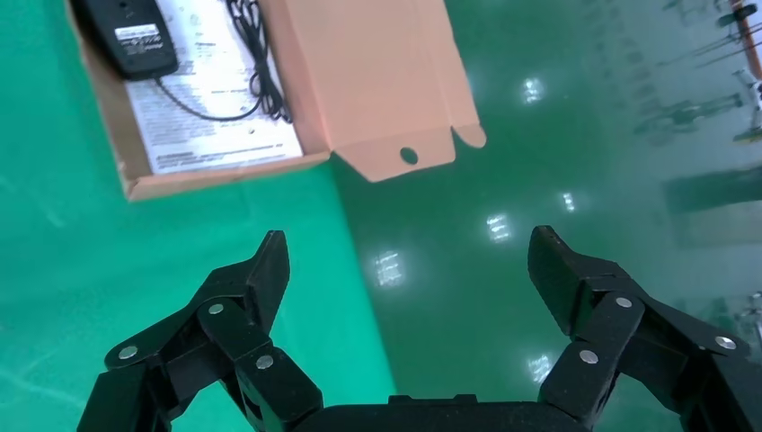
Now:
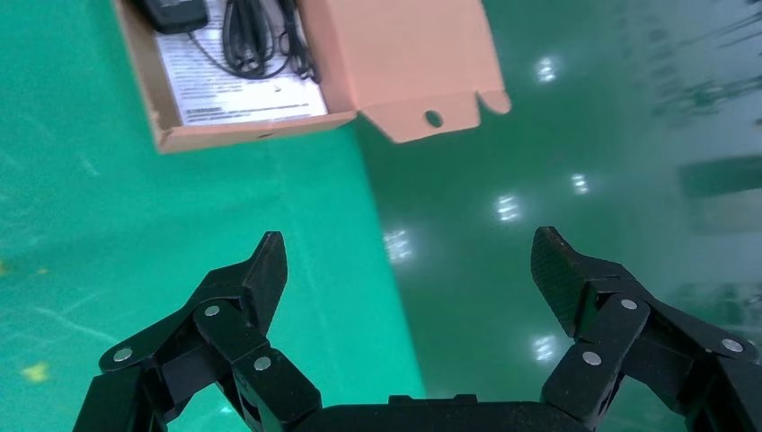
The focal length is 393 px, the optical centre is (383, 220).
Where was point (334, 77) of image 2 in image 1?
[308, 117]
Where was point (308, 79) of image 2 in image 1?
[280, 119]
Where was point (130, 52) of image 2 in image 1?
[97, 102]
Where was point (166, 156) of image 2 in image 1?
[136, 204]
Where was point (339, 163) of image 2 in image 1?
[316, 199]
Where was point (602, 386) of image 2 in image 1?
on the gripper
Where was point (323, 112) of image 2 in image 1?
[298, 152]
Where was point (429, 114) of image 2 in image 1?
[404, 152]
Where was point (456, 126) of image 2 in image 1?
[431, 162]
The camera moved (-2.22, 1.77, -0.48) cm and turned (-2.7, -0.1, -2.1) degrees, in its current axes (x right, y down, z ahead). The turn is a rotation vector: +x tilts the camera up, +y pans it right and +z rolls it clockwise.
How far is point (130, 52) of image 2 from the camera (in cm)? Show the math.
Match in image 1: (97, 102)
Lens distortion: small
Without the rotation = (97, 102) rotated by (2.7, 0.1, 2.1) degrees = (98, 71)
Shift in x = 98 - 130 = -32 px
Pixels from centre = 98 - 383 = -285 px
Depth = (focal length × move right - pixels from centre × move ahead) / shift = (393 × (-2.22) - (-285) × (-0.48)) / (-32) = (-872.46 - 136.8) / (-32) = -1009.26 / (-32) = 31.5 cm
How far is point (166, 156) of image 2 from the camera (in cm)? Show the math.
Match in image 1: (136, 204)
Lens distortion: small
Without the rotation = (136, 204) rotated by (2.7, 0.1, 2.1) degrees = (137, 176)
Shift in x = 137 - 166 = -29 px
Pixels from centre = 137 - 383 = -246 px
Depth = (focal length × move right - pixels from centre × move ahead) / shift = (393 × (-2.22) - (-246) × (-0.48)) / (-29) = (-872.46 - 118.08) / (-29) = -990.54 / (-29) = 34.2 cm
